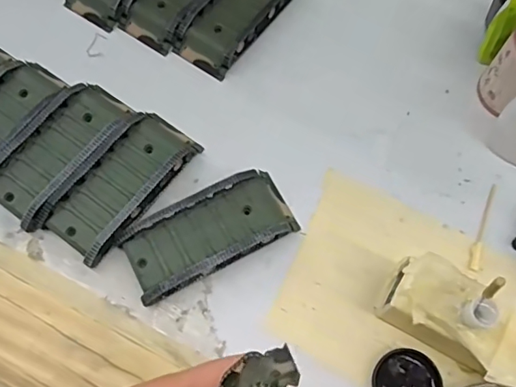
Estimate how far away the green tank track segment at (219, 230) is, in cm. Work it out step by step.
Endpoints: (132, 269), (280, 194)
True size ≈ 9.5 cm
Size in the image = √((280 - 132)² + (269 - 194)²) = 166 px
Focal length ≈ 520 px
Distance = focal length · true size / size in the image = 520 · 9.5 / 166 = 29.8 cm
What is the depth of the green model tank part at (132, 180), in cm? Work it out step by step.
Endpoints: (175, 128), (68, 243)
True size ≈ 9.3 cm
Size in the image = √((175 - 68)² + (243 - 128)²) = 157 px
Distance = focal length · true size / size in the image = 520 · 9.3 / 157 = 30.8 cm
